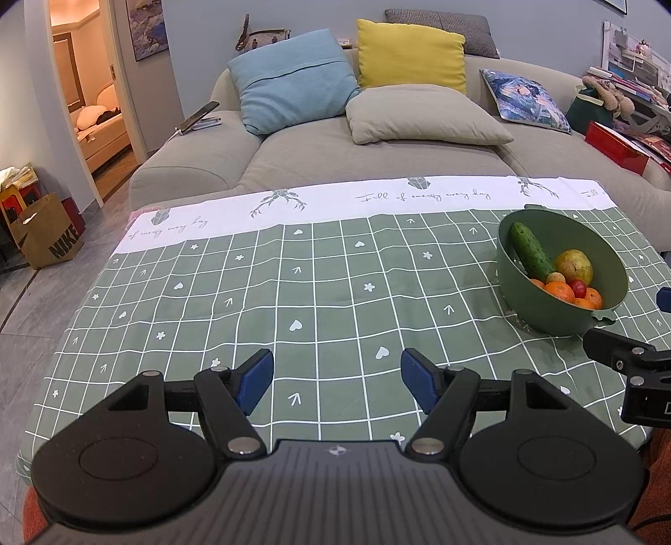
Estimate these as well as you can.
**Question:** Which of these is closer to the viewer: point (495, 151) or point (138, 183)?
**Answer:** Point (138, 183).

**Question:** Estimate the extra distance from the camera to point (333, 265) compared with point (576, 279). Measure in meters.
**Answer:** 0.14 metres.

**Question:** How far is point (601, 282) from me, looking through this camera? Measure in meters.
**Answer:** 0.32 metres.

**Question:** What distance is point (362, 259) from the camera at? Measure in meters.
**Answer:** 0.45 metres.

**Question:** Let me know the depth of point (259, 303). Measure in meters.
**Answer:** 0.39 metres.

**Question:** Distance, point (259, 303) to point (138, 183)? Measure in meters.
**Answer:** 0.60 metres.

